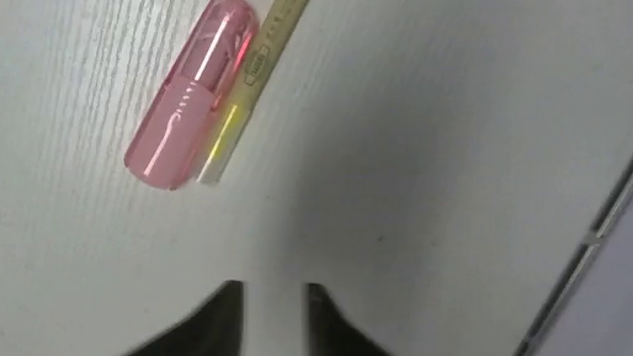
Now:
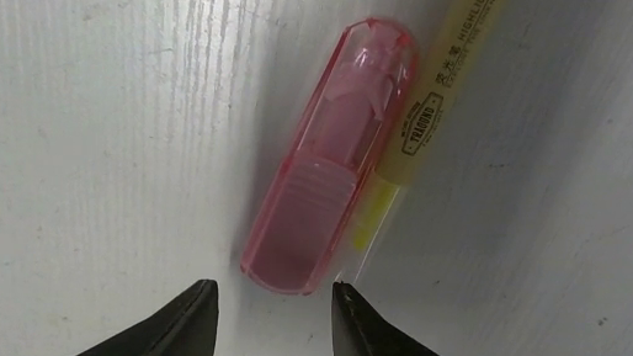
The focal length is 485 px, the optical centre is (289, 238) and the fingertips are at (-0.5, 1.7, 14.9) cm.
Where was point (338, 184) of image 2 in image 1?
[200, 100]
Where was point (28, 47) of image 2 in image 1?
out of view
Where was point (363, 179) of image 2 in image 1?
[219, 99]
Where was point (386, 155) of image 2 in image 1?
[234, 84]
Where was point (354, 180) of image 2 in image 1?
[211, 100]
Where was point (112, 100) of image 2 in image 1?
[45, 25]
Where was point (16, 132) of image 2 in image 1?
out of view
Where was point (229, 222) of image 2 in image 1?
[120, 130]
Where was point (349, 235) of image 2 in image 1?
[206, 143]
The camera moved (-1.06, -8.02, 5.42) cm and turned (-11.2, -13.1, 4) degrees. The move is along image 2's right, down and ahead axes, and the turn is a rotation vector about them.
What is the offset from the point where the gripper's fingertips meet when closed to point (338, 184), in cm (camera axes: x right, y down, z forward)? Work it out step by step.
Match in image 1: (200, 100)
Lens distortion: small
Without the rotation = (200, 100) rotated by (11.2, 13.1, -4) degrees = (296, -3)
Shift in y = -3 - 184 = -187 px
Pixels from centre = -3 - 238 = -241 px
Depth = (focal length * move down - pixels from centre * move ahead) / shift = (485 * (-8.02) - (-241) * 5.42) / (-187) = (-3889.7 - (-1306.22)) / (-187) = -2583.48 / (-187) = 13.8 cm
Right of the camera = (x - centre x) * depth / focal length = (338 - 289) * 13.8 / 485 = 1.4 cm
Down from the camera = (y - centre y) * depth / focal length = (184 - 238) * 13.8 / 485 = -1.5 cm
From the fingertips = (right, down, depth) - fingertips = (1.4, -1.5, 13.8) - (-0.5, 1.7, 14.9) = (1.9, -3.2, -1.1) cm
Is that point where the fingertips would close? no
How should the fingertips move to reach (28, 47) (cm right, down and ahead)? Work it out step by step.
Match in image 1: out of view, so can't triangulate
Depth by eye ≈ 13.6 cm
Right of the camera = (x - centre x) * depth / focal length = (28 - 289) * 13.6 / 485 = -7.3 cm
Down from the camera = (y - centre y) * depth / focal length = (47 - 238) * 13.6 / 485 = -5.4 cm
From the fingertips = (right, down, depth) - fingertips = (-7.3, -5.4, 13.6) - (-0.5, 1.7, 14.9) = (-6.8, -7.1, -1.3) cm
Is that point where the fingertips would close? no
